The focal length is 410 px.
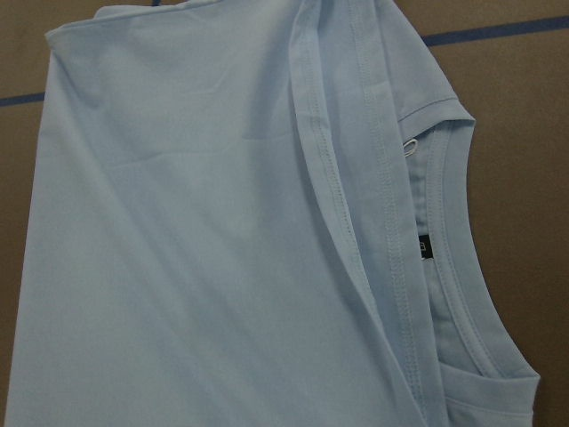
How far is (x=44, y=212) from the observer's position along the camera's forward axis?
362 mm

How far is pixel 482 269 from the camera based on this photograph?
0.835 feet

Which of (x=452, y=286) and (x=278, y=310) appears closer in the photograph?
(x=452, y=286)

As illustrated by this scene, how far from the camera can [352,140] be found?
303 millimetres

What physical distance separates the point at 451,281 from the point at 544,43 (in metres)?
0.18

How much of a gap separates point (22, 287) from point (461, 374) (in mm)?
344

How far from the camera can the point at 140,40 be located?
1.297 feet

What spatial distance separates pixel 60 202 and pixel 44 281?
0.07 metres

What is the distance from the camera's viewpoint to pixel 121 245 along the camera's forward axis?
33.1 cm

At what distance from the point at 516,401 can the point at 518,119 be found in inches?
6.89

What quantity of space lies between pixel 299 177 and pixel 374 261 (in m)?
0.08

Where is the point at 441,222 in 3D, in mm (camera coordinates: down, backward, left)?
(7, -270, -102)

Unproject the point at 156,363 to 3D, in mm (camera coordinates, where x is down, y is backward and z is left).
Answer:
(108, -295, 93)

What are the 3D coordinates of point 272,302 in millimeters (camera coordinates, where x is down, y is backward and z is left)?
(62, -283, 9)

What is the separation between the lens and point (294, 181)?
0.998ft

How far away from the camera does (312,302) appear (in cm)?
27.5

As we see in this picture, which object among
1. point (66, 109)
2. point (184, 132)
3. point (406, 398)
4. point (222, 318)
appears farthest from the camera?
point (66, 109)

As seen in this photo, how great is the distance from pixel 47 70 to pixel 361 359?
41.8 cm

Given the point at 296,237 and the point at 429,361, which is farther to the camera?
the point at 296,237

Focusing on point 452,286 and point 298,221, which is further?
point 298,221

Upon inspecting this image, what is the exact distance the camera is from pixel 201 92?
1.167 feet

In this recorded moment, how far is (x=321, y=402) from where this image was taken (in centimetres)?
25.6

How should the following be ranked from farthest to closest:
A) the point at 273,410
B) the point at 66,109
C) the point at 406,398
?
1. the point at 66,109
2. the point at 273,410
3. the point at 406,398
